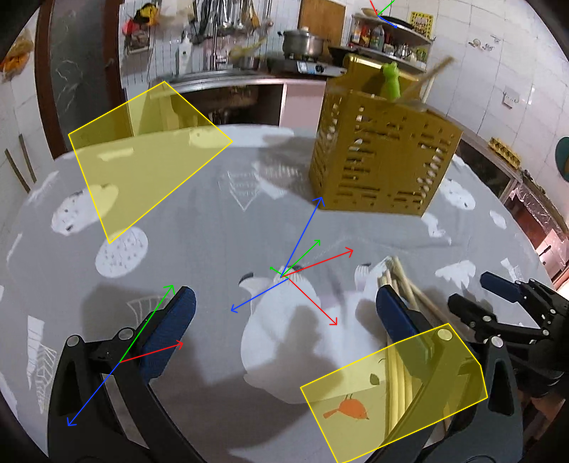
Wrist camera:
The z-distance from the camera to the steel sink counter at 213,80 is 0.737 m.
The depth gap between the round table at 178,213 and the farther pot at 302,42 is 0.711 m.
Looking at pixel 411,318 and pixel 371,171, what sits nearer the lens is pixel 411,318.
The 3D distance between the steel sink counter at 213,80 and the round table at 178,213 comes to 0.823 m.
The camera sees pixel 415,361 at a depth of 0.062 m.
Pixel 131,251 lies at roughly 0.167 m from the camera.
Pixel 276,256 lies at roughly 0.187 m from the camera.
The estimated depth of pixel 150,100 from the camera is 1.023 m.
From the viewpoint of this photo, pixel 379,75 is 0.191 m away.
